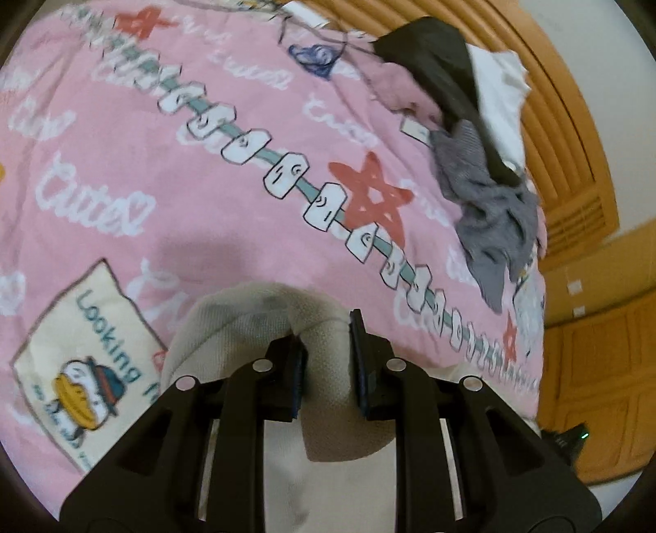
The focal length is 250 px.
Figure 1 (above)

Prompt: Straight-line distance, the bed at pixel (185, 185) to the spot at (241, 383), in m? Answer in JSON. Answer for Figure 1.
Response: {"answer_m": 0.214}

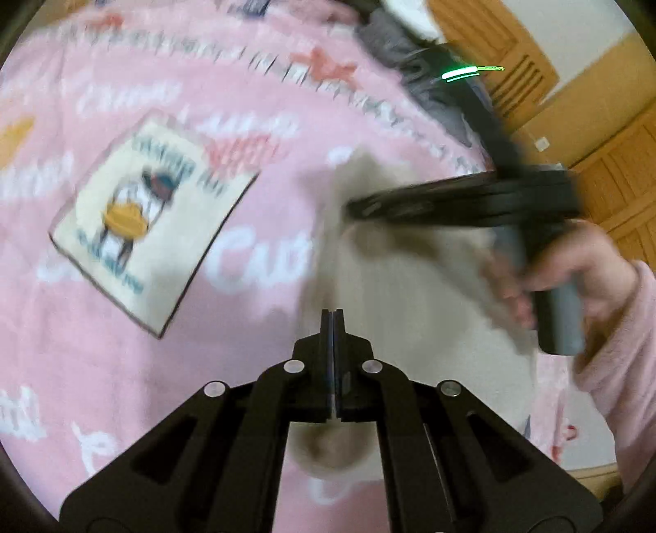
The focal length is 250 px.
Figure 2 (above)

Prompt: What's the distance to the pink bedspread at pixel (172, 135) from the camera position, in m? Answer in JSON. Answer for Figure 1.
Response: {"answer_m": 0.216}

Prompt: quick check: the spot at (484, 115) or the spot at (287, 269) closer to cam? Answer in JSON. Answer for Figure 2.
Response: {"answer": "spot at (484, 115)"}

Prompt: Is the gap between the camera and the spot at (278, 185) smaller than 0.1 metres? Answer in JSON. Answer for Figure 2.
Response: {"answer": false}

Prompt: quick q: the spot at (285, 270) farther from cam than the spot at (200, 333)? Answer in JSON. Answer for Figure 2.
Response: {"answer": true}

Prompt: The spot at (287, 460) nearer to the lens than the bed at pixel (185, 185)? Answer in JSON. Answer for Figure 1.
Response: {"answer": true}

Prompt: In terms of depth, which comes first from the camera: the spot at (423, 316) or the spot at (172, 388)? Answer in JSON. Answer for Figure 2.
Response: {"answer": "spot at (172, 388)"}

